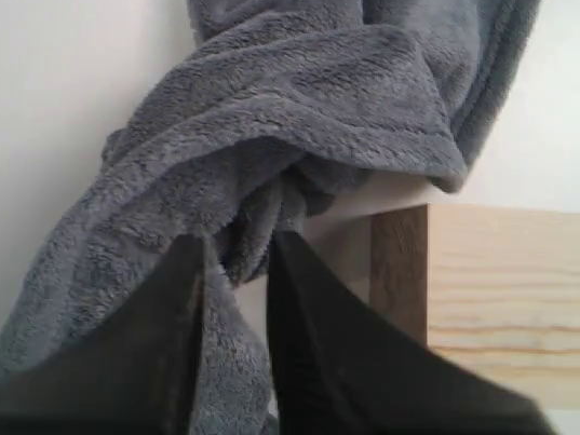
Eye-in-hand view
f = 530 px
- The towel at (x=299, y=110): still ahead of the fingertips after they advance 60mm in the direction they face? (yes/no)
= Yes
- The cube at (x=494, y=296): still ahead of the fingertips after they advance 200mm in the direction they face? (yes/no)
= No
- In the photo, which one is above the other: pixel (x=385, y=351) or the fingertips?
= The fingertips
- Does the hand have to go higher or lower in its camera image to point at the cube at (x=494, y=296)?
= down
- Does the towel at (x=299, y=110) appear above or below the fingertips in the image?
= Above
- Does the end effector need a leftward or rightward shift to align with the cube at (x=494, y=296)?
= right
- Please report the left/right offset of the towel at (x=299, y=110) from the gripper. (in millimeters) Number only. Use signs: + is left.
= -23
